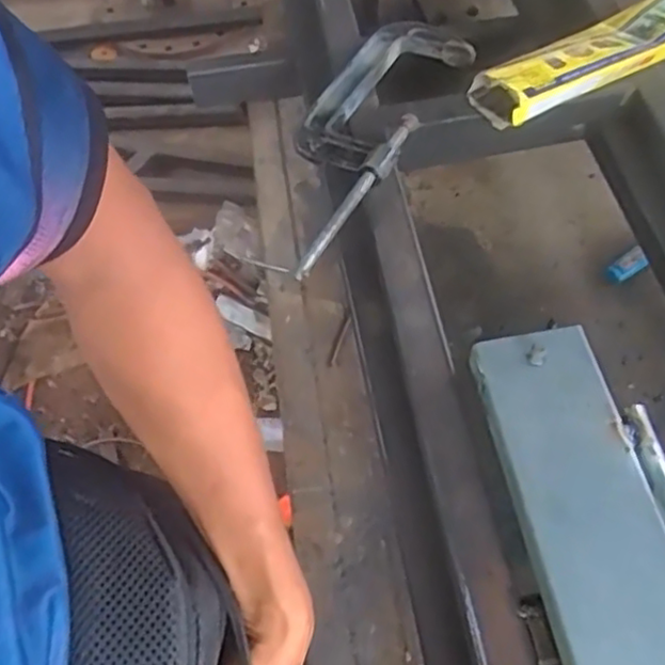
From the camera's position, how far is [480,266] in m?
0.834

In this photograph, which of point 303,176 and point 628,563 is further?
point 303,176

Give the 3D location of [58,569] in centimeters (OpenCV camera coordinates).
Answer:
(-13.1, 11.3, 34.4)

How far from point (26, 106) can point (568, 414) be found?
407mm

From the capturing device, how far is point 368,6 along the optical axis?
104.8cm

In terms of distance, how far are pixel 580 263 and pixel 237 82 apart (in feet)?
1.743

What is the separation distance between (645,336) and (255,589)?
20.76 inches

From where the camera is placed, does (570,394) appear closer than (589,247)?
Yes

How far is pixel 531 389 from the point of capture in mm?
537

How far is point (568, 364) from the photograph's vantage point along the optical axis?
1.772ft

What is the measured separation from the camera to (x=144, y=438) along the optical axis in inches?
16.12

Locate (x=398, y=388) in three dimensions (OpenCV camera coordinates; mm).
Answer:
(56, 46, 593)

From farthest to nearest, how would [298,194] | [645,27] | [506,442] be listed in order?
[298,194]
[645,27]
[506,442]

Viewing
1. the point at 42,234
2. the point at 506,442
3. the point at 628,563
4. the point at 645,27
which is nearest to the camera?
the point at 42,234

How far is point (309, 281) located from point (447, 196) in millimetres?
214

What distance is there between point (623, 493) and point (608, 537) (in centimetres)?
3.3

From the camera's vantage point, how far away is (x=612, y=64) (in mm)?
726

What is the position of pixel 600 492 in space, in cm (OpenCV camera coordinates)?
(18.8, 11.2, 49.2)

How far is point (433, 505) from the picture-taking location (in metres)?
0.533

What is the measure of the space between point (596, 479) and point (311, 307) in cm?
39.2

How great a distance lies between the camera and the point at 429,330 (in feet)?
1.999

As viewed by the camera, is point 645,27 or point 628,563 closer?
point 628,563

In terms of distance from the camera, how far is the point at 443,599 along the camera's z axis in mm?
512
